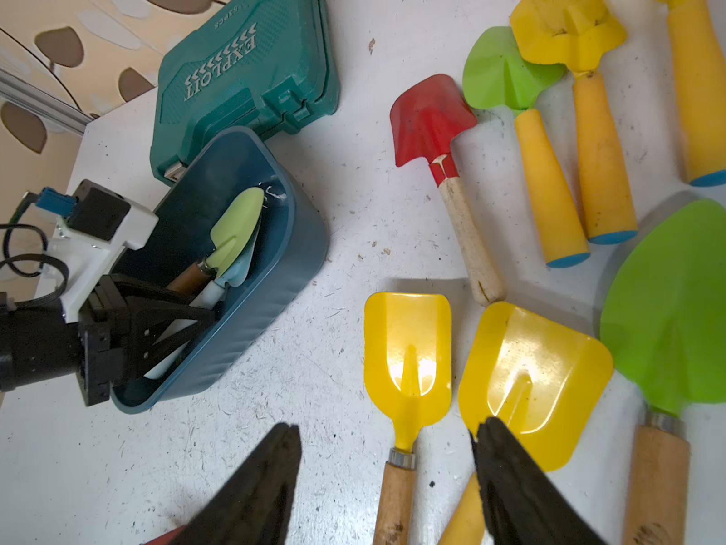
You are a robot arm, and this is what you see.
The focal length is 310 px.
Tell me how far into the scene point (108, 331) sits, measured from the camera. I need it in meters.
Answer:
0.245 meters
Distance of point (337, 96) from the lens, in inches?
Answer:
12.6 inches
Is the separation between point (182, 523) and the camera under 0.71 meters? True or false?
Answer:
true
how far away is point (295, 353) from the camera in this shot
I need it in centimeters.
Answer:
28.5 centimeters
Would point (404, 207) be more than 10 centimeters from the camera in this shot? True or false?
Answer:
true
